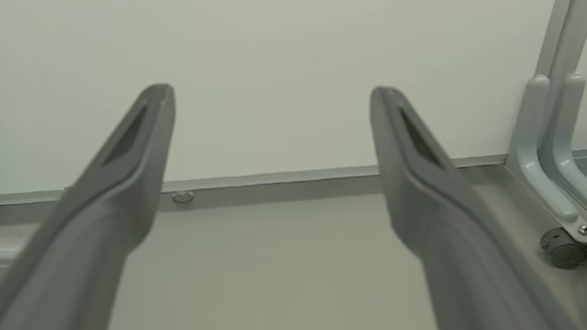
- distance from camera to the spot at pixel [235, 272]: 72.9 cm.
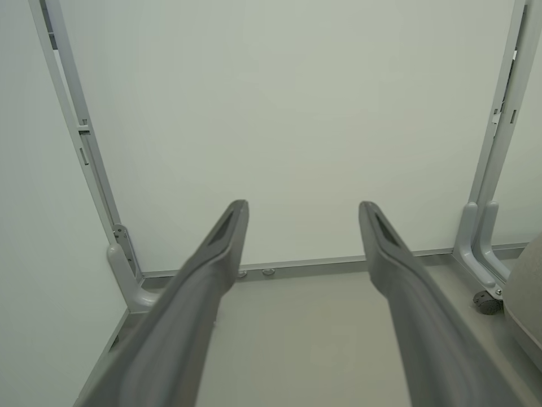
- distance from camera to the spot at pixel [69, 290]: 48.2 cm.
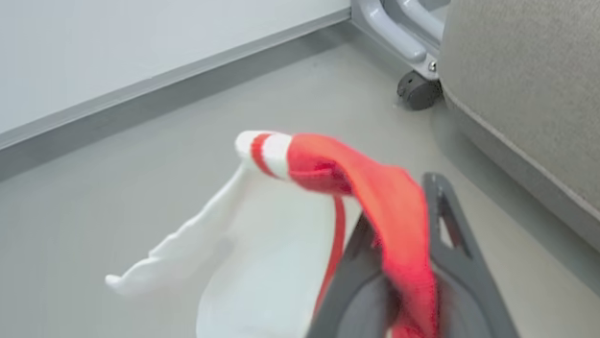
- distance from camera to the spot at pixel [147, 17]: 57.5 cm.
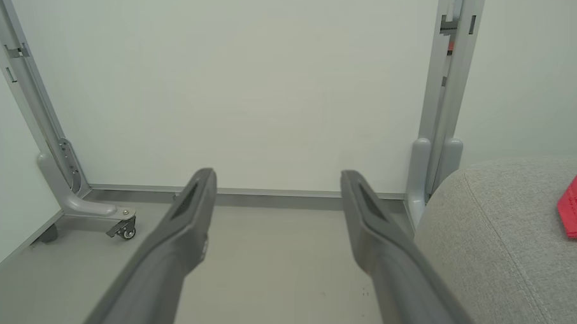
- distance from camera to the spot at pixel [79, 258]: 73.6 cm.
